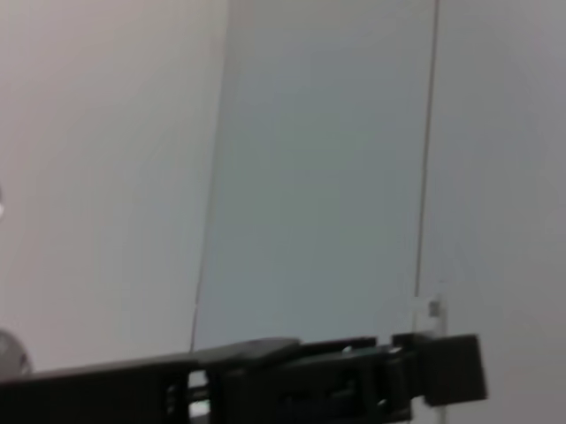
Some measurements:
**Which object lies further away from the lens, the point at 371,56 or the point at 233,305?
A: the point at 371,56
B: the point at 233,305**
B

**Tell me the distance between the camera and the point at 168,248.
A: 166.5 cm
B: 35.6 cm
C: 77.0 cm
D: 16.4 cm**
C

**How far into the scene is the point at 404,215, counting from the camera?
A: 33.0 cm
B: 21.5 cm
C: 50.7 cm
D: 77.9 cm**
C

